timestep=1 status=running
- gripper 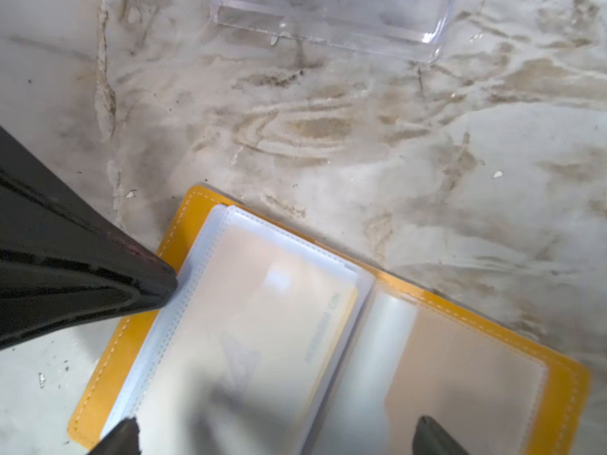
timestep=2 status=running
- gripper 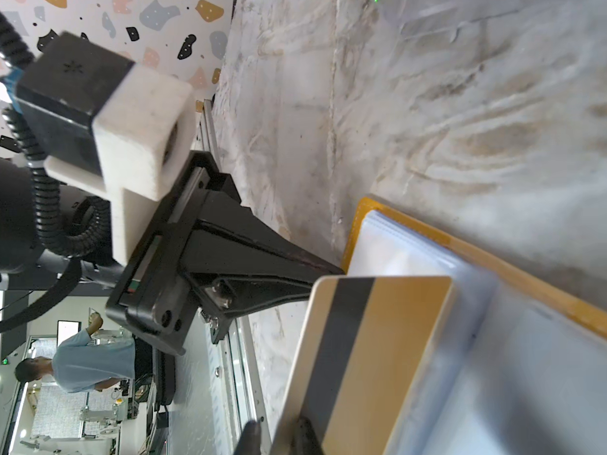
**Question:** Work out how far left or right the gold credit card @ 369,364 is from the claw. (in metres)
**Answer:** 0.029 right

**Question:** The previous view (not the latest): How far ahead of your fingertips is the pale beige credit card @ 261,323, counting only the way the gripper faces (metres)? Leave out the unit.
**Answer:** 0.033

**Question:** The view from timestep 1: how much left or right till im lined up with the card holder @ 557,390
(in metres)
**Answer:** 0.094 right

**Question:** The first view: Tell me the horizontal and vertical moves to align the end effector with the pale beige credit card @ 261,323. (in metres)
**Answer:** 0.004 left / 0.011 up

